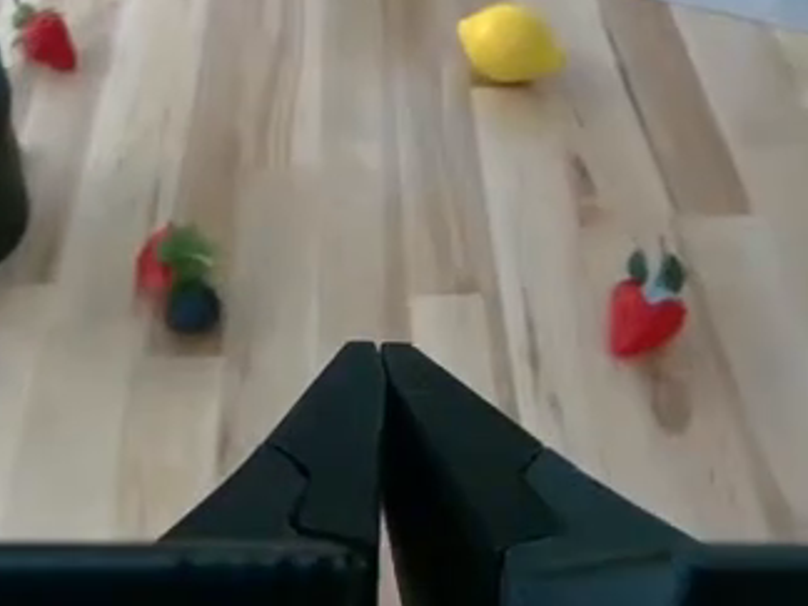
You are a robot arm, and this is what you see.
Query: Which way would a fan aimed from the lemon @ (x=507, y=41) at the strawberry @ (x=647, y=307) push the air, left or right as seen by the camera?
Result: Right
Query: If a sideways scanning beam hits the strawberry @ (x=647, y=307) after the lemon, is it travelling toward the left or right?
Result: Right
